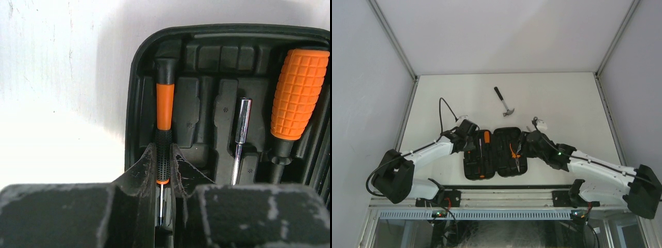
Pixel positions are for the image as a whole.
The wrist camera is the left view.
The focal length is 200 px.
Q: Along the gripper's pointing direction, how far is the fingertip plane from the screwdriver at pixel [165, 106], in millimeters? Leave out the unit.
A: 9
